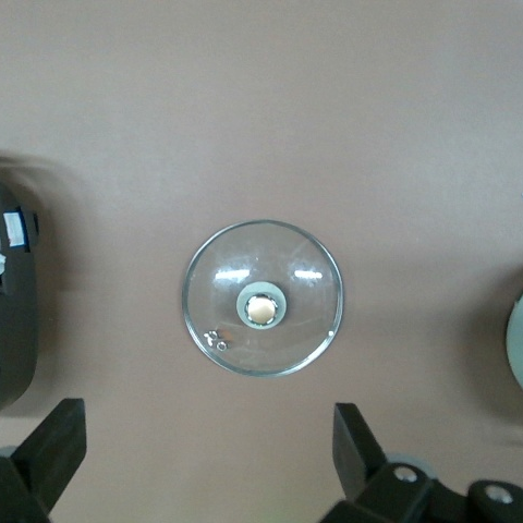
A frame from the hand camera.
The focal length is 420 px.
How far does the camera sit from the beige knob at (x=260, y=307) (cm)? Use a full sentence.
In this image, the depth of the beige knob at (x=260, y=307) is roughly 58.0 cm.
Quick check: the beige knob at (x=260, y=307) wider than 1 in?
yes
